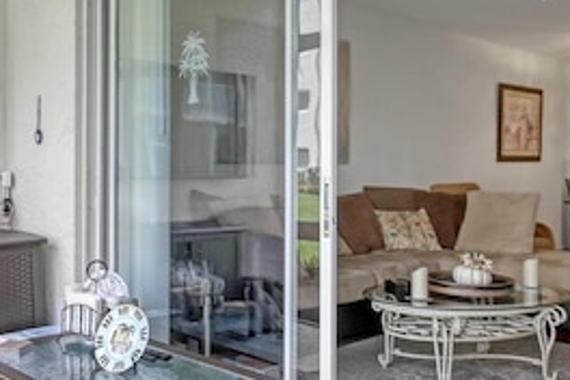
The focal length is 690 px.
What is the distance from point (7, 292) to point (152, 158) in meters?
0.92

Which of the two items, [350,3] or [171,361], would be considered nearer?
[171,361]

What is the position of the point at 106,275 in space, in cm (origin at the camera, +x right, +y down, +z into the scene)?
(-67, 32, 250)

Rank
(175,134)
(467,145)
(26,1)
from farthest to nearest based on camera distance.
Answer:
(467,145), (26,1), (175,134)

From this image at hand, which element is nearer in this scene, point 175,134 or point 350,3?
point 175,134

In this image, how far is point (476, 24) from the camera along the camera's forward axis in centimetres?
685

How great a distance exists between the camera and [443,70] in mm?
7058

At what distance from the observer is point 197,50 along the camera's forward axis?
2777mm

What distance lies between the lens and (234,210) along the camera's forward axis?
2.69 meters

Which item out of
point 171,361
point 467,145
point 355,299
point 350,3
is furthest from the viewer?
point 467,145

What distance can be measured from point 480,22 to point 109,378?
5.56m

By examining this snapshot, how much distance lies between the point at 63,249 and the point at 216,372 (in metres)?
1.24

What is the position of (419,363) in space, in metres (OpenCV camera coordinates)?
(0.80, 1.09, 4.51)

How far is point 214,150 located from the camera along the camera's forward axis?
2727mm

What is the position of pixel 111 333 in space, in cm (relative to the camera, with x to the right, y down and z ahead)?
(-59, 48, 225)

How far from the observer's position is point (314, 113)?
7.59 feet

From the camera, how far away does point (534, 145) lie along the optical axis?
871 cm

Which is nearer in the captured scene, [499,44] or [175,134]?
[175,134]

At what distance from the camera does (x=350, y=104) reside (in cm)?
594

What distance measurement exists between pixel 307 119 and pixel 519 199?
172 inches

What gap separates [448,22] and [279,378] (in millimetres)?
5105

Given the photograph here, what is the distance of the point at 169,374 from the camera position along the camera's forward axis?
7.49ft

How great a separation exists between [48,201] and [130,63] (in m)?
0.81
